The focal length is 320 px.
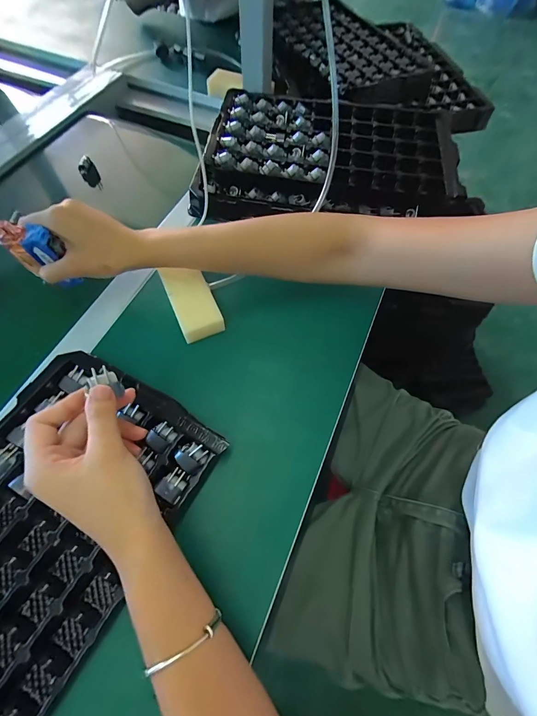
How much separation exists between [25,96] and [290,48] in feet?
1.98

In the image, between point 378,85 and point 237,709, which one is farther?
point 378,85

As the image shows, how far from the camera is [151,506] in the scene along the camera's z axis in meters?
0.24

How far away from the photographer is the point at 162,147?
0.64 m

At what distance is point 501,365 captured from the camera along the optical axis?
97.6cm

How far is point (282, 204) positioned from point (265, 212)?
2.6 cm

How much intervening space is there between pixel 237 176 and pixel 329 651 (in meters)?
0.62

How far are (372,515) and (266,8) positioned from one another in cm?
75.8

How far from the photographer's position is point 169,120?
654 mm

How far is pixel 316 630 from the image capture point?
1.250 feet

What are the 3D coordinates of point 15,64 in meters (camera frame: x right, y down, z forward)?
(-0.589, -0.684, 0.747)

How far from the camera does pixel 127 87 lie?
0.70 metres

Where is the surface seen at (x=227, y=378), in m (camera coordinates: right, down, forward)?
(-0.048, 0.024, 0.380)

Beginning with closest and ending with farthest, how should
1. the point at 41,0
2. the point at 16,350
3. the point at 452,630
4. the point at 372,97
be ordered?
the point at 452,630 < the point at 16,350 < the point at 372,97 < the point at 41,0

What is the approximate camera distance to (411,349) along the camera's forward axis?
101.8 cm

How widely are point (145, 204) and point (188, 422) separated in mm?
656

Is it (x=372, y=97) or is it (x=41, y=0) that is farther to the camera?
(x=41, y=0)

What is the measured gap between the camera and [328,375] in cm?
37.3

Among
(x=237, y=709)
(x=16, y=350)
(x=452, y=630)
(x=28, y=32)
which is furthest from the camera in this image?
(x=28, y=32)

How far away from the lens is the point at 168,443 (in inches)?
12.51

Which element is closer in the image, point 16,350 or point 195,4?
point 16,350

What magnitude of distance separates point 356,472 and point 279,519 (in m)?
0.20

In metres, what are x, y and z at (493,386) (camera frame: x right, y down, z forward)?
(0.704, 0.090, 1.003)
